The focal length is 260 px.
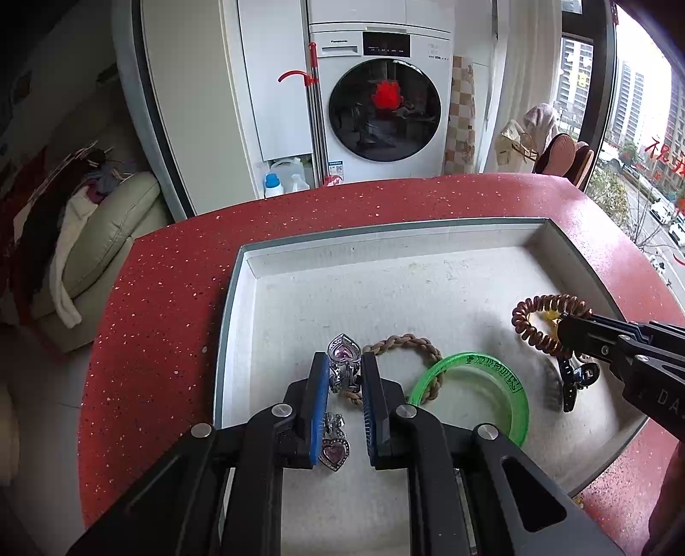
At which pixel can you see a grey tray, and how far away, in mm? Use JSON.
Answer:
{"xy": [240, 300], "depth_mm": 171}

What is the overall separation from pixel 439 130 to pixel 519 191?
0.946 meters

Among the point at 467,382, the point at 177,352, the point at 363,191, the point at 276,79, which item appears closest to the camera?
the point at 467,382

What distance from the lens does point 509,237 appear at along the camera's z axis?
21.4cm

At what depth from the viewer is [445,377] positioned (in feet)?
0.482

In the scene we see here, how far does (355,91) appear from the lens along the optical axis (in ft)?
2.745

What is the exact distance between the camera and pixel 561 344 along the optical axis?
0.119 meters

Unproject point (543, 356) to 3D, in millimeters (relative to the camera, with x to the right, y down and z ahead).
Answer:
(142, 46, 147)

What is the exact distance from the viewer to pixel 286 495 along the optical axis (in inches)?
4.28

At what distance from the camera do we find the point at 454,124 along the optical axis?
1026 mm

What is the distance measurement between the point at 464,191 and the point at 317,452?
334 millimetres

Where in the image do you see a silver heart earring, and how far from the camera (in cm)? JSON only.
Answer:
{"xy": [343, 355], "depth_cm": 13.1}

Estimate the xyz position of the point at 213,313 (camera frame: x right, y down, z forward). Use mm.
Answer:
(-107, 17, 195)

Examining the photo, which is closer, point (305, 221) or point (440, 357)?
point (440, 357)

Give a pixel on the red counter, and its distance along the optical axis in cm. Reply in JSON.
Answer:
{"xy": [163, 278], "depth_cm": 22.8}

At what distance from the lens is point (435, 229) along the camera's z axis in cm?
20.0

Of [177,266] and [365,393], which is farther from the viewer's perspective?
[177,266]

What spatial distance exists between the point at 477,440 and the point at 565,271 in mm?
223

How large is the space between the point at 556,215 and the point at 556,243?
12.8cm

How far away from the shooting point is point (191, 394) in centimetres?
15.1
